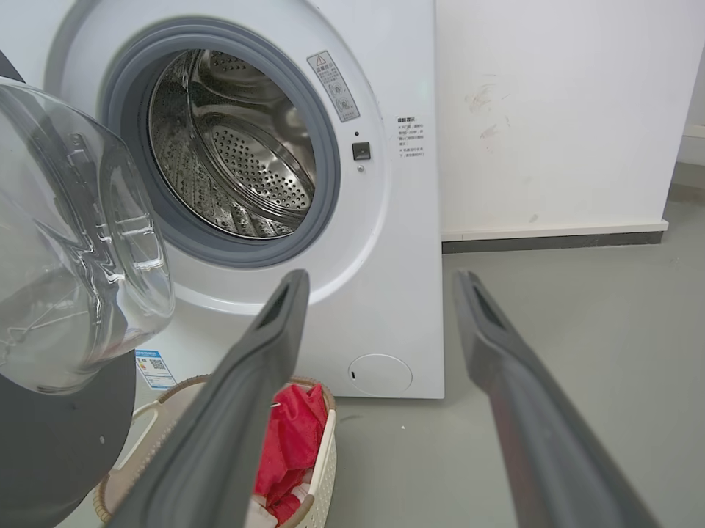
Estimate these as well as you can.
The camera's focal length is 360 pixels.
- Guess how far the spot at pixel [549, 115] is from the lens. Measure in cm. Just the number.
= 92
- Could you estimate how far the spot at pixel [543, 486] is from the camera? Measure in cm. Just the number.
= 6
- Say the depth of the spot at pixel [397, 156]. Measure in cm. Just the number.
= 44
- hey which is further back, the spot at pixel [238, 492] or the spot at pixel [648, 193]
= spot at pixel [648, 193]
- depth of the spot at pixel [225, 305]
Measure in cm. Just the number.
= 64
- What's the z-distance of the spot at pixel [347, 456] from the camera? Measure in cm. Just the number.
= 63
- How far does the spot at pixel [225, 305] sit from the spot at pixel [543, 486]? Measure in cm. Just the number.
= 63
